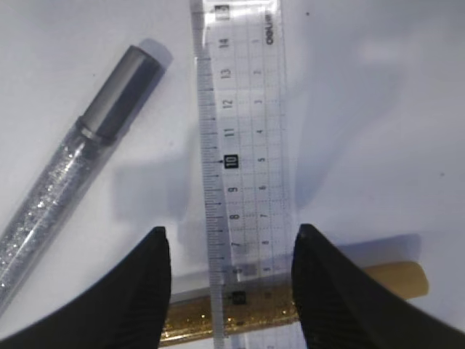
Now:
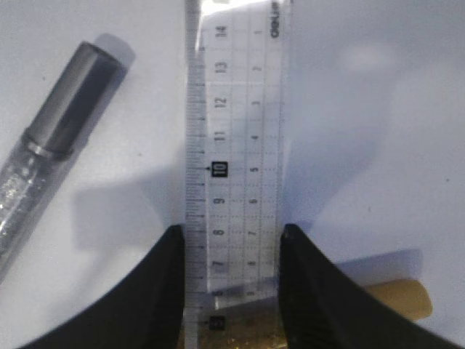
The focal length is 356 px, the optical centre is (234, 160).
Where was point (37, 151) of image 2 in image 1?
[89, 136]
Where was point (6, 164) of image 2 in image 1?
[61, 146]
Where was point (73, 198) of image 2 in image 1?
[113, 179]
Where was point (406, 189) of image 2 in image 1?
[405, 180]
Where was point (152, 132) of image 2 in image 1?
[184, 124]
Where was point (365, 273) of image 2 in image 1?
[367, 255]
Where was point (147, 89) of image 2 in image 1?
[180, 87]
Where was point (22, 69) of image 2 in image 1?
[76, 67]
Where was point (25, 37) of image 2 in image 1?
[80, 40]
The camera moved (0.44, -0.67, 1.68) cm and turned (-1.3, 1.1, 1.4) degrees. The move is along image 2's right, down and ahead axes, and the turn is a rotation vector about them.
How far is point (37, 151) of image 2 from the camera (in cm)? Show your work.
Same point in image 1: (89, 136)
Lens distortion: small
Corrected for the turn = (89, 136) rotated by (1.3, -1.1, -1.4) degrees = (80, 131)
Parallax in x = 80 - 37 = 43 px
Pixels from centre = 80 - 234 = -154 px
Depth = (focal length * move right - pixels from centre * move ahead) / parallax = (356 * 0.44 - (-154) * 1.68) / 43 = (156.64 - (-258.72)) / 43 = 415.36 / 43 = 9.7 cm
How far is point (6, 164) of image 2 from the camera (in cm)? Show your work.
Same point in image 1: (61, 146)
Lens distortion: small
Corrected for the turn = (61, 146) rotated by (1.3, -1.1, -1.4) degrees = (52, 142)
Parallax in x = 52 - 6 = 46 px
Pixels from centre = 52 - 234 = -182 px
Depth = (focal length * move right - pixels from centre * move ahead) / parallax = (356 * 0.44 - (-182) * 1.68) / 46 = (156.64 - (-305.76)) / 46 = 462.4 / 46 = 10.1 cm
